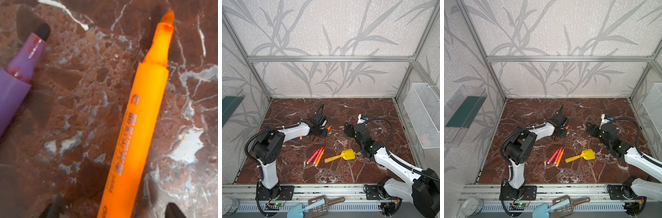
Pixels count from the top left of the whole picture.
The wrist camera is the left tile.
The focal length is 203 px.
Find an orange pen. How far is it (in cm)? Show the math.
Position in the image: (132, 145)
Opposite edges: (117, 141), (148, 150)
Span in pixels = √((148 − 117)² + (150 − 141)²) = 32 px
True span ≈ 1.5 cm
Depth = focal length × true span ÷ span in pixels = 203 × 1.5 ÷ 32 = 9.5 cm
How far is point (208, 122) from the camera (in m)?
0.11
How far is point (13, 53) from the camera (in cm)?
9.9
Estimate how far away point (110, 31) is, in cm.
10.3
